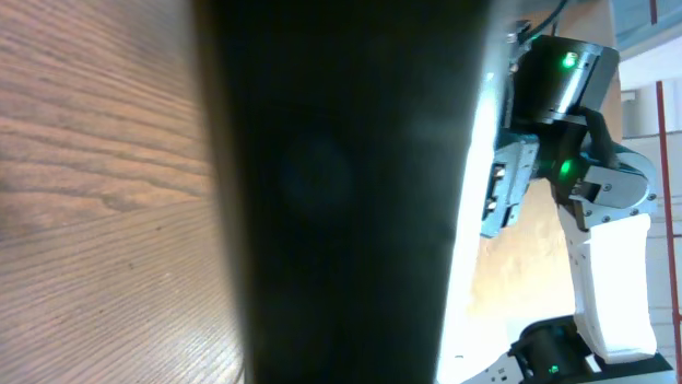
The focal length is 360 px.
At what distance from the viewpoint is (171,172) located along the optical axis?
0.939 feet

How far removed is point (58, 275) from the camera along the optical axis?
18.3 centimetres

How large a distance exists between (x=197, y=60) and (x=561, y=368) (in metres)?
0.51

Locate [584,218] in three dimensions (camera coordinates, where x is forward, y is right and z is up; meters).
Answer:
(0.297, 0.207, -0.022)

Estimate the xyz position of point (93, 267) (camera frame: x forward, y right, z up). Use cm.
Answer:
(20.5, -14.3, -4.4)

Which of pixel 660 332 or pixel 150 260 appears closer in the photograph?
pixel 150 260

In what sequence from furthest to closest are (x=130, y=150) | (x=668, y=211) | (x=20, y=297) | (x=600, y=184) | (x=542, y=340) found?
(x=668, y=211) > (x=542, y=340) > (x=600, y=184) > (x=130, y=150) > (x=20, y=297)

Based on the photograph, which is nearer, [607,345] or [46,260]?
[46,260]

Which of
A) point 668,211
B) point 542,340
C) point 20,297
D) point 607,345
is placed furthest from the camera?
point 668,211

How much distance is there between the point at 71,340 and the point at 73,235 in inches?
2.17

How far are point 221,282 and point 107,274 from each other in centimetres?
13.9

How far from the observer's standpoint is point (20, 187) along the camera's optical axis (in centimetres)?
16.9

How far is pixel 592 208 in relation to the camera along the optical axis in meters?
0.29

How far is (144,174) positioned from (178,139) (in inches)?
2.20

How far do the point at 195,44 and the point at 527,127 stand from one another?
31.6 centimetres

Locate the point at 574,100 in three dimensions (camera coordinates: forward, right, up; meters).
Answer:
(0.273, 0.183, 0.072)

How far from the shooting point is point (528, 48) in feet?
0.88

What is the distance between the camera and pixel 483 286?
0.99 metres

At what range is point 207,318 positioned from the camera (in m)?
0.32

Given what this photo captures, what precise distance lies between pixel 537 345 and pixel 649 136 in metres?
3.22

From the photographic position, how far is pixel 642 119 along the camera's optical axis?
2.75 metres

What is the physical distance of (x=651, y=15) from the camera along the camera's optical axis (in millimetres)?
2560

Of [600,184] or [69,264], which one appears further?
[600,184]
